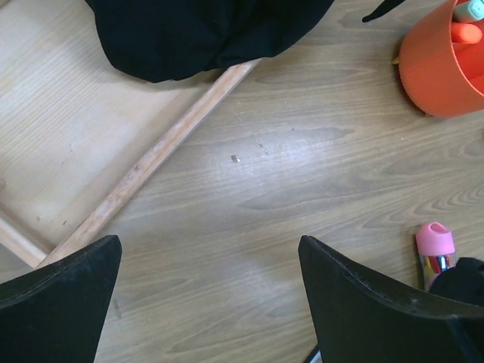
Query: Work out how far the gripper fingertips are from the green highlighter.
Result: 41.4 cm
